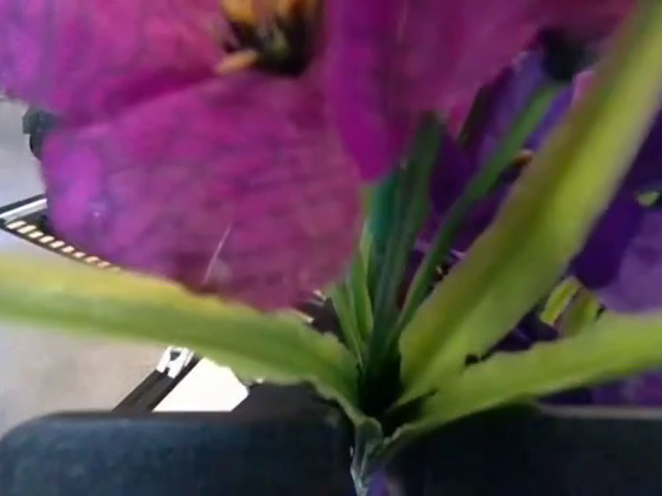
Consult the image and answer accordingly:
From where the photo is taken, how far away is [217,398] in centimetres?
36.1

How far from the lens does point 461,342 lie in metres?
0.07

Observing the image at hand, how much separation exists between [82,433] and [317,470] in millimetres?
19

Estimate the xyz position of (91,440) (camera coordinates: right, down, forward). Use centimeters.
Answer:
(-1.9, 1.5, 3.4)

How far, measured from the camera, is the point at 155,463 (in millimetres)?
35

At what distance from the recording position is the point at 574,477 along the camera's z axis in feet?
0.12

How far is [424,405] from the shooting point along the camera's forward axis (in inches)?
2.53

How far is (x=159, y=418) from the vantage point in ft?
0.11

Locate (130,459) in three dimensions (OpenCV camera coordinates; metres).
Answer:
(-0.016, 0.017, 0.034)

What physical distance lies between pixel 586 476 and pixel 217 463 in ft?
0.10

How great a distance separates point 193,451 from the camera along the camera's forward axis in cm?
3.4

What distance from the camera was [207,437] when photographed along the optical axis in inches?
1.33
